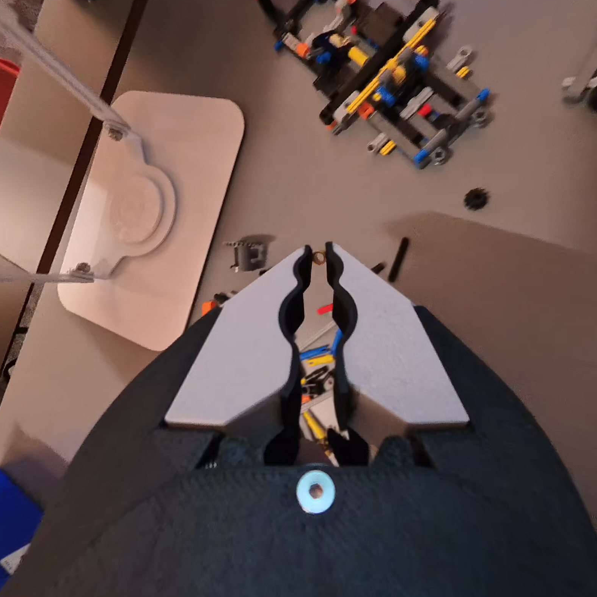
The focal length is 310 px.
What's the depth of the spot at (499, 528) in this frame?
a: 0.4 inches b: 3.7 inches c: 0.9 inches d: 1.8 inches
d: 1.8 inches

distance from the spot at (499, 528) to the spot at (284, 191)?
a: 9.2 inches b: 16.4 inches
a: 9.2 inches

Need depth of the spot at (284, 191) from the camera.
a: 2.1 inches b: 4.4 inches c: 9.5 inches d: 20.3 inches
c: 9.5 inches

Depth comparison between the spot at (400, 38) and the spot at (233, 164): which is farther?
a: the spot at (233, 164) b: the spot at (400, 38)
a: the spot at (233, 164)

I want to know how far the spot at (225, 359) is from the camera.
a: 3.1 inches b: 1.6 inches c: 6.1 inches d: 12.0 inches
a: 3.1 inches

Need depth of the spot at (418, 113) from the camera.
a: 7.6 inches b: 4.7 inches
a: 7.6 inches

What is the depth value of the spot at (118, 231)?
a: 49.7 inches b: 5.5 inches c: 23.8 inches d: 11.4 inches
d: 11.4 inches

